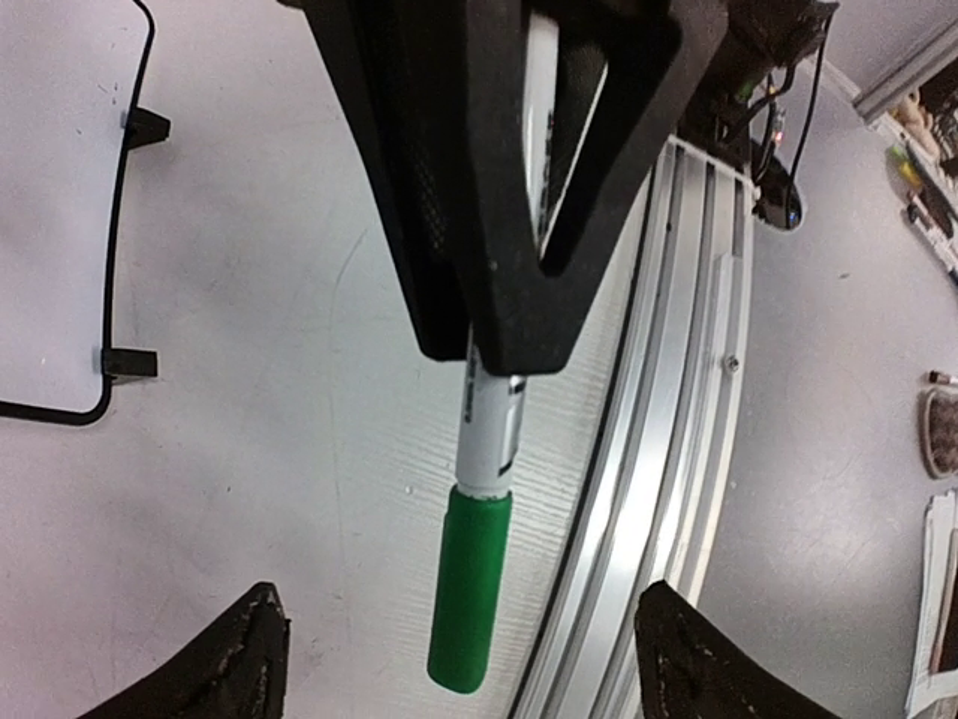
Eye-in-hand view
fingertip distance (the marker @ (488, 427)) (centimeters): 4
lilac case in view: Nope
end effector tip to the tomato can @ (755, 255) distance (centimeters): Not in frame
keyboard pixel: No keyboard in view
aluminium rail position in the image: (674, 390)
